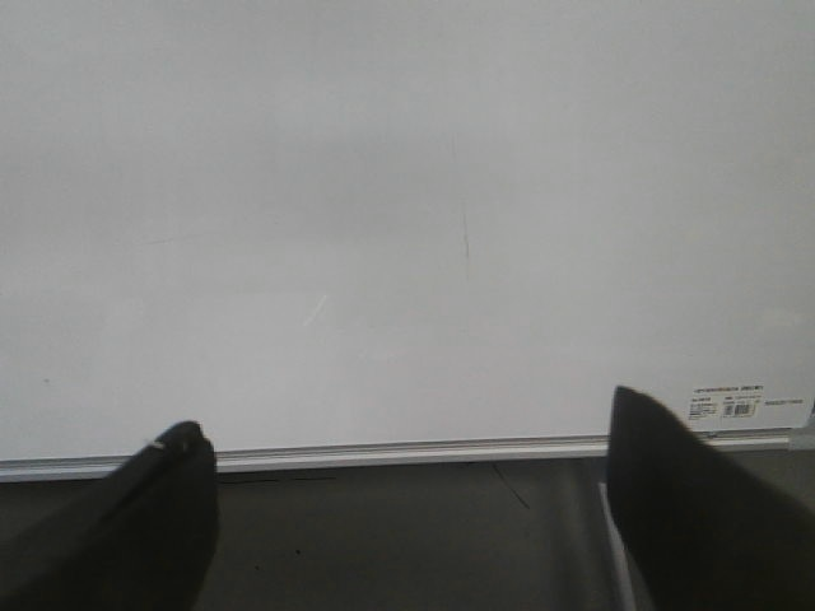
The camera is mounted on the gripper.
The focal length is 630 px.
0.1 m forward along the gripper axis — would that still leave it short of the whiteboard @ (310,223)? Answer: Yes
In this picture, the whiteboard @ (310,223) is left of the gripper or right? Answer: left
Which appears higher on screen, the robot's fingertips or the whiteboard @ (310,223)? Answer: The whiteboard @ (310,223)
